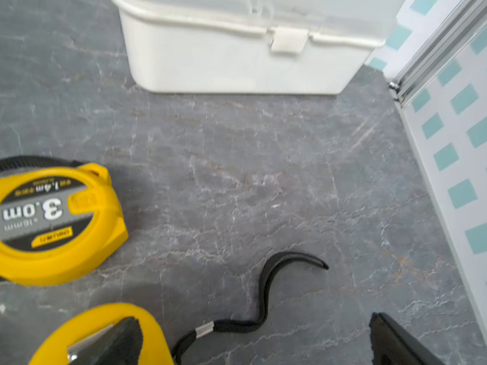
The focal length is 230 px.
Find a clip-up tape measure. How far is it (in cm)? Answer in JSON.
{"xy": [48, 228], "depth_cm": 11.8}
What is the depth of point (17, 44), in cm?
19.6
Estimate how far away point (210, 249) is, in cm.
16.8
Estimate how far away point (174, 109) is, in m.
0.217
